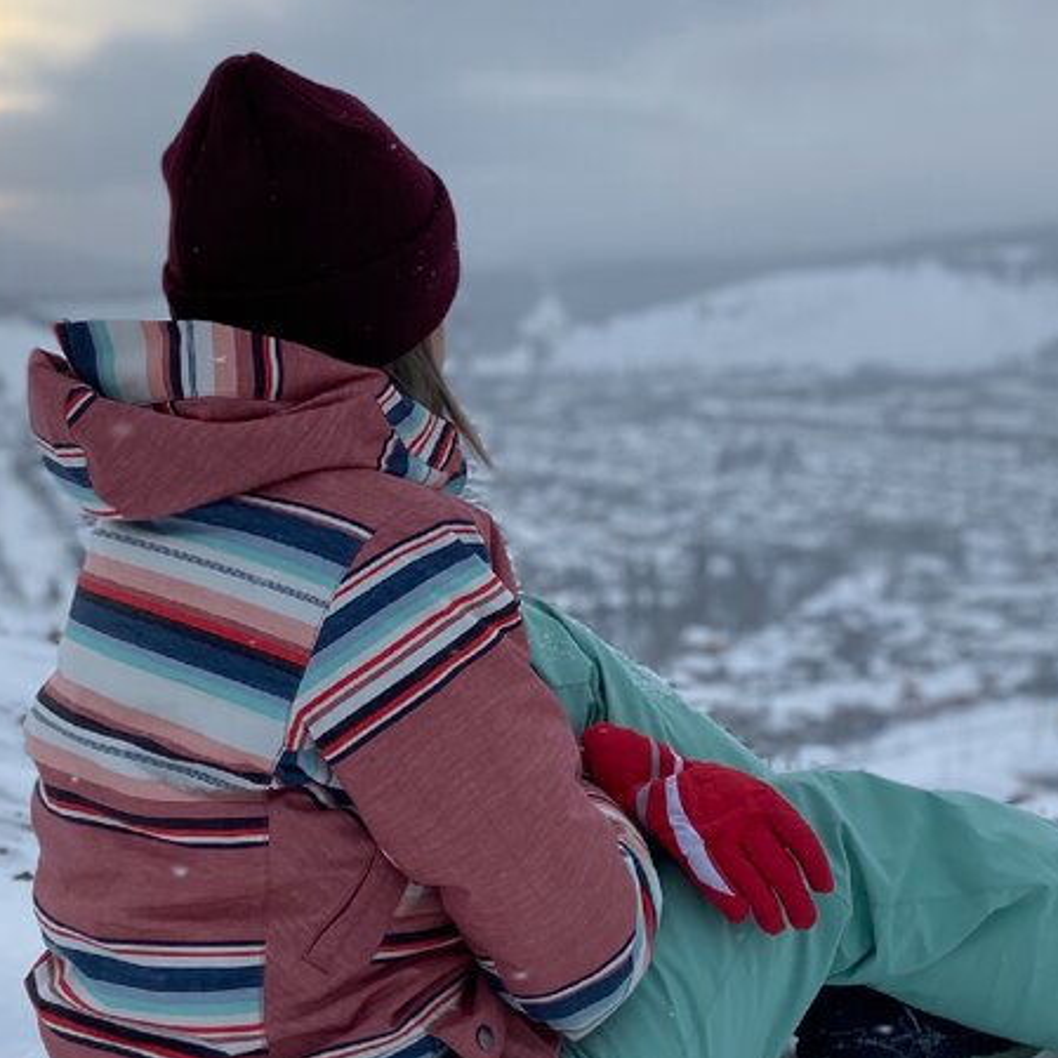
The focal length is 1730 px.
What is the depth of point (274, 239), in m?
1.013
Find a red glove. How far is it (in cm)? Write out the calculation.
Location: (715, 825)
Edge pixels: (587, 731), (811, 896)
Apparent span = sqrt((811 - 587)**2 + (896 - 731)**2) = 278 px
Physical span ~ 18.7 cm
Depth = focal length * physical span / apparent span = 1730 * 18.7 / 278 = 116.4 cm
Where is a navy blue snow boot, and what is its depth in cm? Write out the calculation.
Location: (887, 1052)
Edge pixels: (799, 1052), (1030, 1052)
Apparent span = 1030 - 799 = 231 px
Physical span ~ 18.4 cm
Depth = focal length * physical span / apparent span = 1730 * 18.4 / 231 = 137.8 cm
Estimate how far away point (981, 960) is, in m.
1.330
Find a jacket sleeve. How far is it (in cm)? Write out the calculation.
Location: (477, 774)
Edge pixels: (359, 552), (606, 1009)
Apparent span = sqrt((606 - 359)**2 + (1009 - 552)**2) = 519 px
Physical span ~ 29.0 cm
Depth = focal length * physical span / apparent span = 1730 * 29.0 / 519 = 96.7 cm
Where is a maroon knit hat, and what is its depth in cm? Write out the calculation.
Location: (305, 217)
Edge pixels: (189, 111), (434, 331)
Apparent span = sqrt((434 - 189)**2 + (331 - 111)**2) = 329 px
Physical span ~ 19.5 cm
Depth = focal length * physical span / apparent span = 1730 * 19.5 / 329 = 102.5 cm
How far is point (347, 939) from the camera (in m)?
0.977
